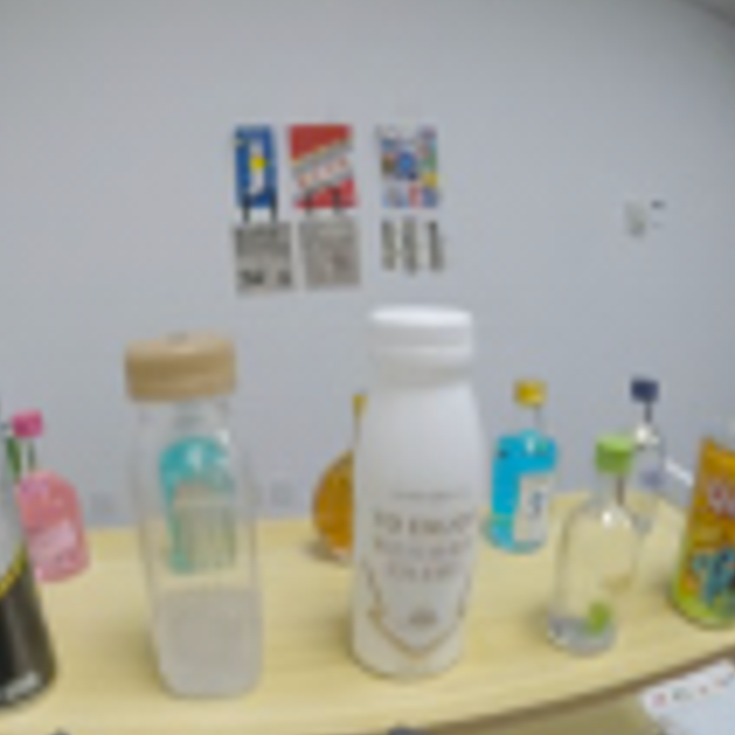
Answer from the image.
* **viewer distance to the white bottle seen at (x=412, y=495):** 22 cm
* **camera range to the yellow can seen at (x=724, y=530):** 25 cm
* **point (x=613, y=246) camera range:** 224 cm
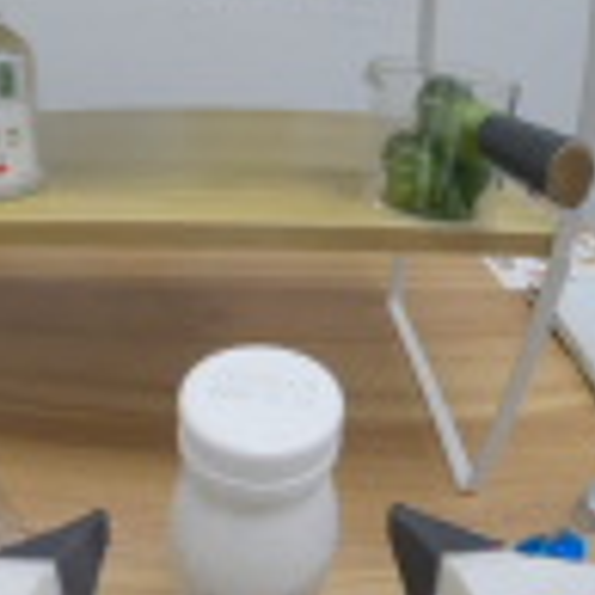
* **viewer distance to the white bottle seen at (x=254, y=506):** 11 cm
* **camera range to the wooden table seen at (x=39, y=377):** 33 cm
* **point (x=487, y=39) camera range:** 187 cm
